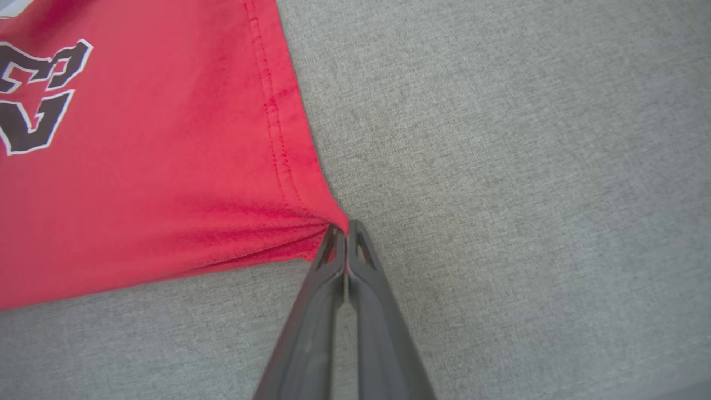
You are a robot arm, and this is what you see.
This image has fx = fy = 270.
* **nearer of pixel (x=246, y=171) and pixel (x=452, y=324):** pixel (x=452, y=324)
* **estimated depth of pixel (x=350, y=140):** 120mm
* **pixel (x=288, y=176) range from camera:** 116mm
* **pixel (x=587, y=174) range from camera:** 105mm
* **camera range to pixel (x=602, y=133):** 108mm
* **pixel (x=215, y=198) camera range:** 118mm
